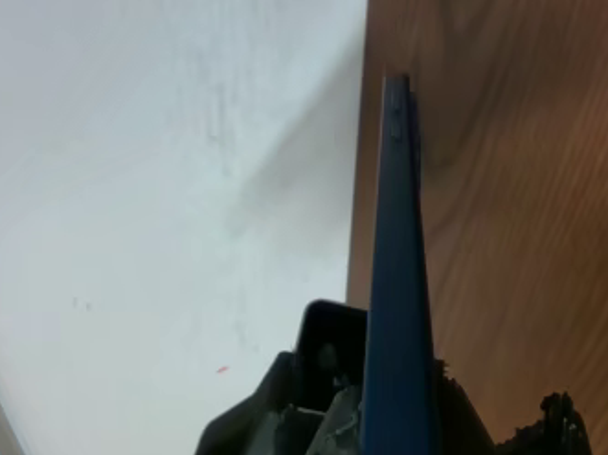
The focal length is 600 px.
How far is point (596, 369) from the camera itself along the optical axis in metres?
0.432

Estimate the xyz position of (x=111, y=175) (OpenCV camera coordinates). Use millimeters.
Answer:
(-140, -39, 466)

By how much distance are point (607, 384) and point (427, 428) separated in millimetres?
425

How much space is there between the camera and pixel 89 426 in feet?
1.987

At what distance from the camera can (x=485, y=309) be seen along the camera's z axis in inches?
20.27

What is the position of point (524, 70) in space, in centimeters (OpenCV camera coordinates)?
(15.3, -10.9, 39.5)

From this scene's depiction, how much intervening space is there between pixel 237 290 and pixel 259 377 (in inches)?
6.15

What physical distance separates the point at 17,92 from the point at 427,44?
0.948 ft

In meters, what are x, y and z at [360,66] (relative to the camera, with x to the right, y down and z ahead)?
(0.053, -0.145, 0.537)

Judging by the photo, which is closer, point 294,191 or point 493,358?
point 493,358

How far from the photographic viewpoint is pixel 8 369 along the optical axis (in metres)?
0.519

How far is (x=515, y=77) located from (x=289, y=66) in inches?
7.29

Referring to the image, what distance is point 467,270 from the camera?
0.518 meters

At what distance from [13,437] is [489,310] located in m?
0.435

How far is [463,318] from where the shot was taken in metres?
0.544

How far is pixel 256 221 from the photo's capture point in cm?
57.0

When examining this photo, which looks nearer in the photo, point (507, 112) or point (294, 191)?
point (507, 112)

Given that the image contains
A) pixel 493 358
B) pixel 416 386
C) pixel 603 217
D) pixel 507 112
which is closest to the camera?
pixel 416 386

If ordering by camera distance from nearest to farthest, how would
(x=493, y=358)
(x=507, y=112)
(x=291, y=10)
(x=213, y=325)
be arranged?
(x=507, y=112)
(x=291, y=10)
(x=493, y=358)
(x=213, y=325)

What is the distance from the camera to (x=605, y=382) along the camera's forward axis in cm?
42.9

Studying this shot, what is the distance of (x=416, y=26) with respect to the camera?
466 mm

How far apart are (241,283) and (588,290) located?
0.331m

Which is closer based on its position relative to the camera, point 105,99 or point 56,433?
point 105,99
